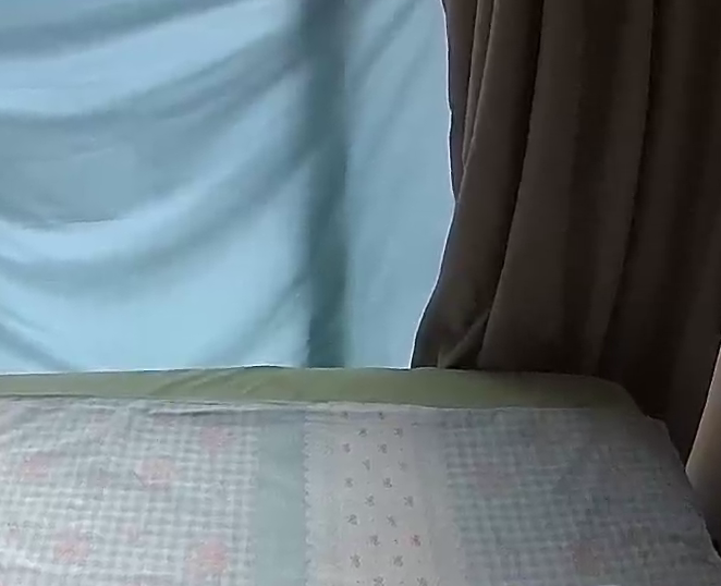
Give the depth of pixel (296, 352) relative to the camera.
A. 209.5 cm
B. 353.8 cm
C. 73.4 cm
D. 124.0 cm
D.
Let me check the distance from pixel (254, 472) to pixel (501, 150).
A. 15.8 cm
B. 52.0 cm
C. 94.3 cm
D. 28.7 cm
B.
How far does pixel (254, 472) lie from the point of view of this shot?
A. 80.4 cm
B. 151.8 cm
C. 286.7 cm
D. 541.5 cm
A.
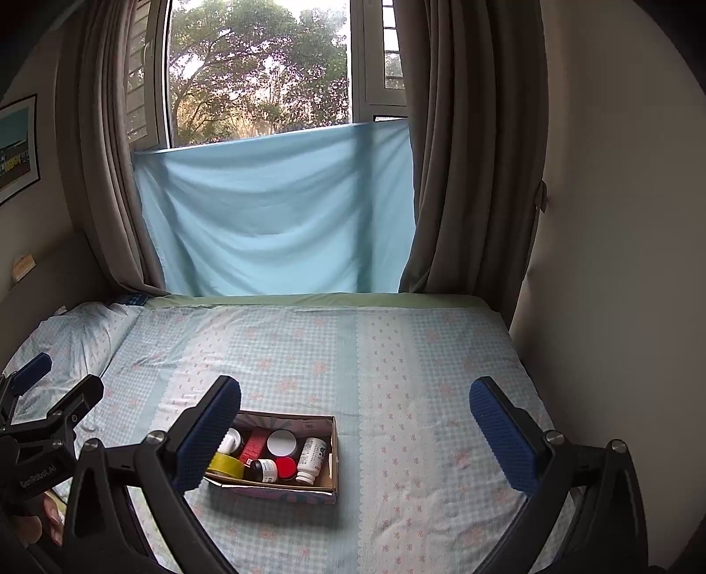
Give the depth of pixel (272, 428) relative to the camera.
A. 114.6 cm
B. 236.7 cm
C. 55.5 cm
C.
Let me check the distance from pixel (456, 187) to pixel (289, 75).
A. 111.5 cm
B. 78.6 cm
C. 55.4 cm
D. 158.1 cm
B.
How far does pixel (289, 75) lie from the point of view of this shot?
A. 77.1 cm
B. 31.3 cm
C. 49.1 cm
A.
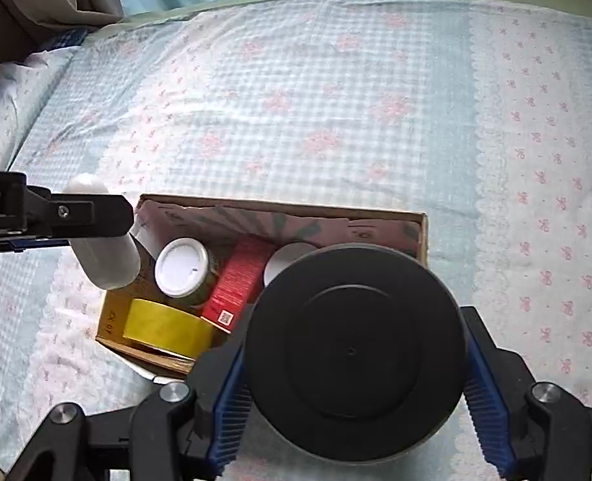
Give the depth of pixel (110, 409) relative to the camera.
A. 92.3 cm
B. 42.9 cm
B.
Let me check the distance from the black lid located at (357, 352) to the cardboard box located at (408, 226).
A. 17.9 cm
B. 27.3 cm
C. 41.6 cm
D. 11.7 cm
B.
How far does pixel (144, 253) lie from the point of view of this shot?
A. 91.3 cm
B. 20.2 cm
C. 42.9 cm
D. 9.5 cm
C.
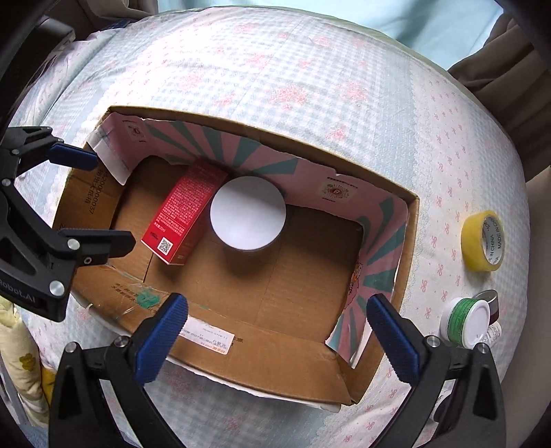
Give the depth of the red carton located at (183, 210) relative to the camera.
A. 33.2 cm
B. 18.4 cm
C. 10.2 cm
B.
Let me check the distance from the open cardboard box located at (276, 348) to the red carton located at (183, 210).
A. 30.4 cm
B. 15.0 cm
B.
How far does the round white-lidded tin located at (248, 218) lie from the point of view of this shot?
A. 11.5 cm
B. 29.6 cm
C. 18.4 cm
C.
